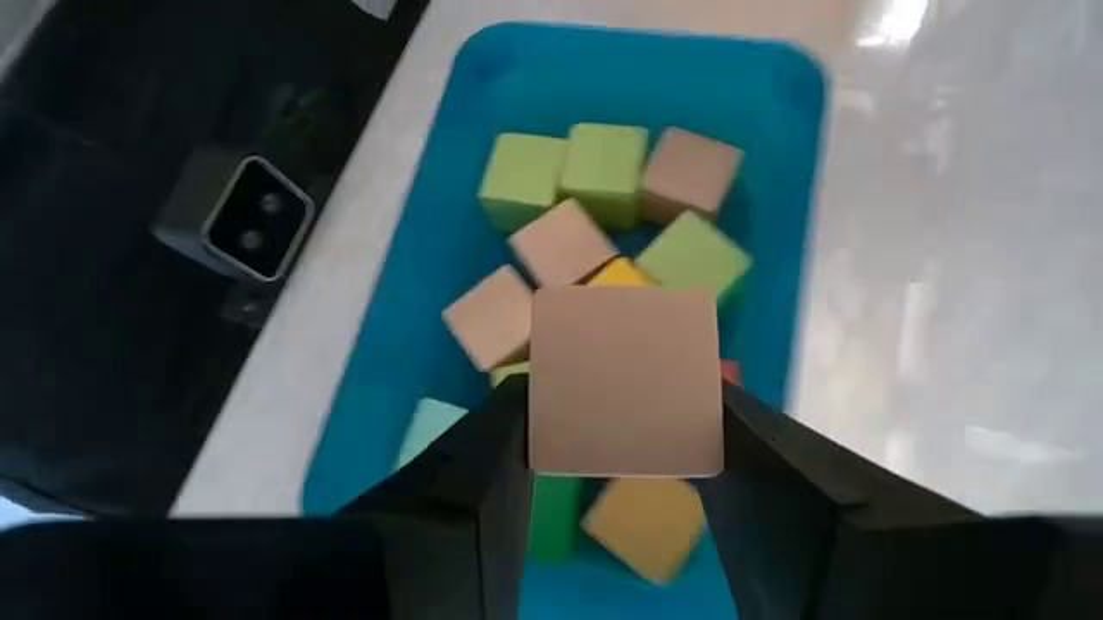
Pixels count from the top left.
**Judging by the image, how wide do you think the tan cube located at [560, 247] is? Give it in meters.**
0.029 meters

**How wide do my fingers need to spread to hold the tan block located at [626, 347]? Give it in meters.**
0.029 meters

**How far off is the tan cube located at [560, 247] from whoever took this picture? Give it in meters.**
0.202 meters

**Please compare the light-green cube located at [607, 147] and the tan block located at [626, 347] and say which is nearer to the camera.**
the tan block

